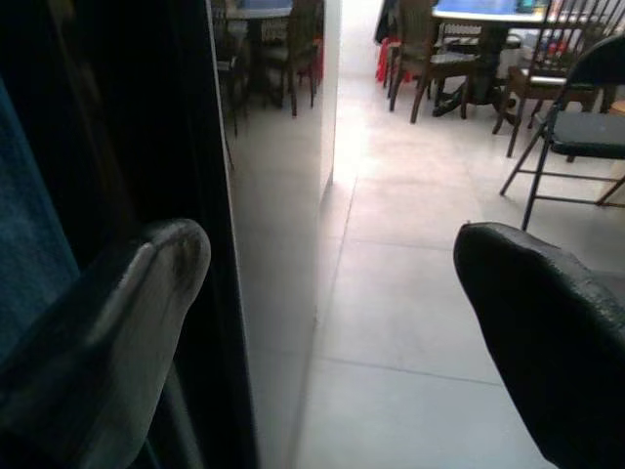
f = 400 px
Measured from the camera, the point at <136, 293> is 6.6 cm away.
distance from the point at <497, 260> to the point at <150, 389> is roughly 7.4 cm
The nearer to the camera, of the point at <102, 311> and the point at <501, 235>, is the point at <102, 311>.
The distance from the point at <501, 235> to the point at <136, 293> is 7.4 cm.
